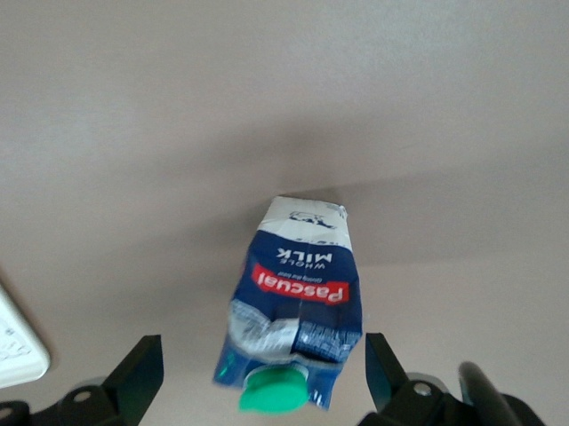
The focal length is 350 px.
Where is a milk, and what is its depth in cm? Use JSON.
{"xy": [302, 275], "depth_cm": 20.1}
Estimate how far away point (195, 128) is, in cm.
33.9
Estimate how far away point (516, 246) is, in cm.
34.0
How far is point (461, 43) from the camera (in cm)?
28.3
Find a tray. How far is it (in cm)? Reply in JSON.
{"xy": [19, 355], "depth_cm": 48.1}
